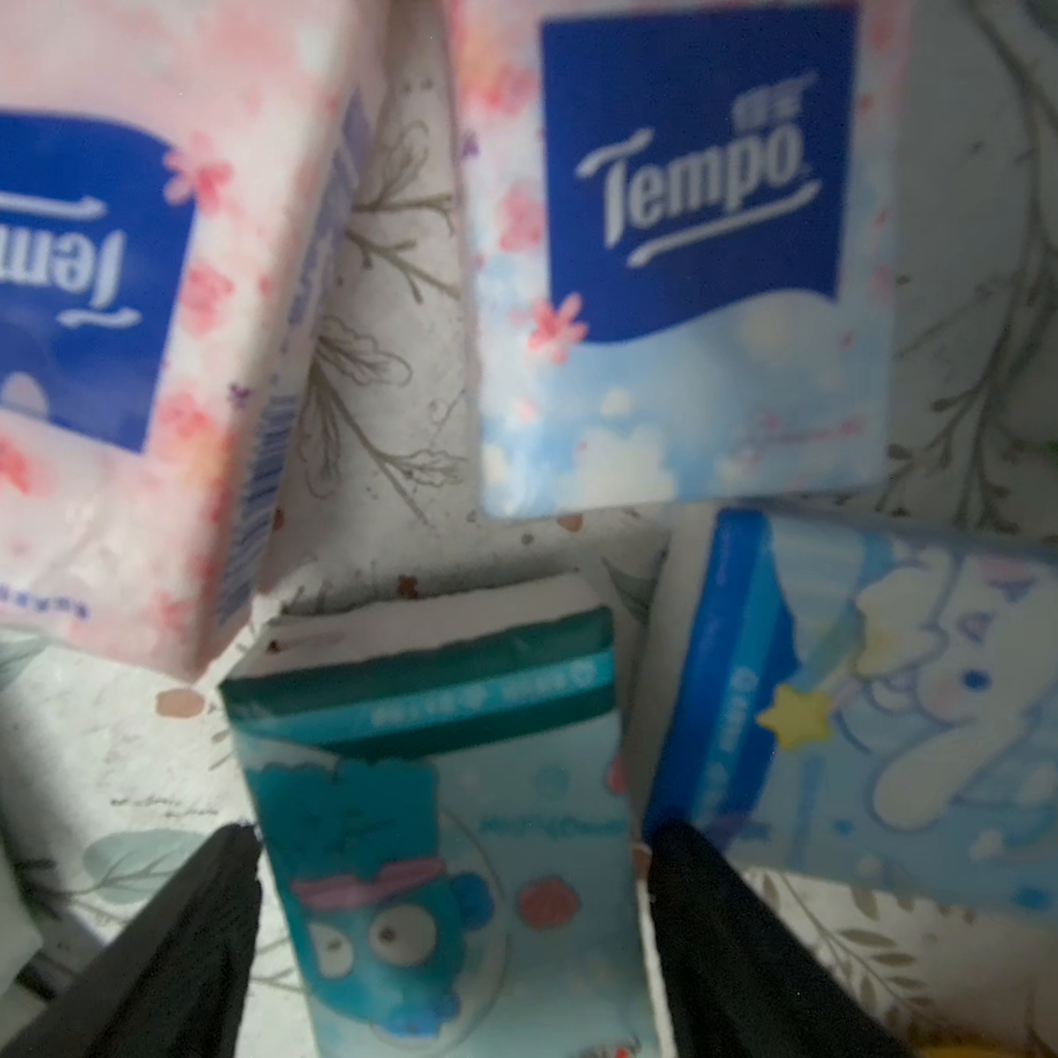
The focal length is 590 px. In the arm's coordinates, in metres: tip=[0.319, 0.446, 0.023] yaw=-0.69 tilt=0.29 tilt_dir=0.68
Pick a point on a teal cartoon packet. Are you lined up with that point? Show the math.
Teal cartoon packet: pixel (439, 915)
Spot straight below the gripper: (465, 857)
Offset right in the picture ≈ -0.004 m
Offset up in the picture ≈ 0.003 m
Picture right, in the arm's axes = (cos(yaw), sin(yaw)) = (cos(-0.69), sin(-0.69)) = (0.771, -0.637)
Picture up, in the arm's axes = (-sin(yaw), cos(yaw)) = (0.637, 0.771)
Move = offset right · picture right + offset up · picture up = -0.004 · (0.771, -0.637) + 0.003 · (0.637, 0.771) = (-0.001, 0.005) m
New position = tip + move = (0.319, 0.446) + (-0.001, 0.005) = (0.318, 0.451) m
Length of the move = √((-0.001)² + 0.005²) = 0.005 m
Lined up (within 0.02 m)? 0.005 < 0.02, so yes
